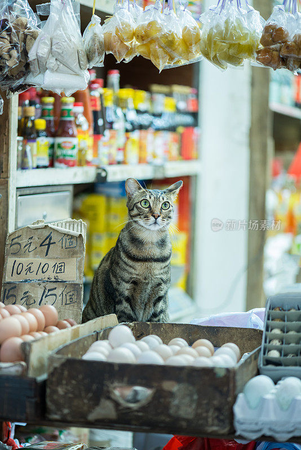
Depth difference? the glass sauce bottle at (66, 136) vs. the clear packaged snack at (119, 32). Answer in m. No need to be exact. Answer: 0.5
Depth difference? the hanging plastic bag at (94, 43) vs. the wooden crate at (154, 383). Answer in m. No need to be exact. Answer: 0.4
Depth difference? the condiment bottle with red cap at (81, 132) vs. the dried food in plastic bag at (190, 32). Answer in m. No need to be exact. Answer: 0.6
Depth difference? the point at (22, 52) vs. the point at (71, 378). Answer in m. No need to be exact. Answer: 0.4
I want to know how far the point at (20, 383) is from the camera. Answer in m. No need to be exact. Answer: 1.8
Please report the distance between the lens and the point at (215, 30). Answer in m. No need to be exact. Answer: 2.1
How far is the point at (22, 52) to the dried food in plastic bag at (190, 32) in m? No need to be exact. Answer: 0.4
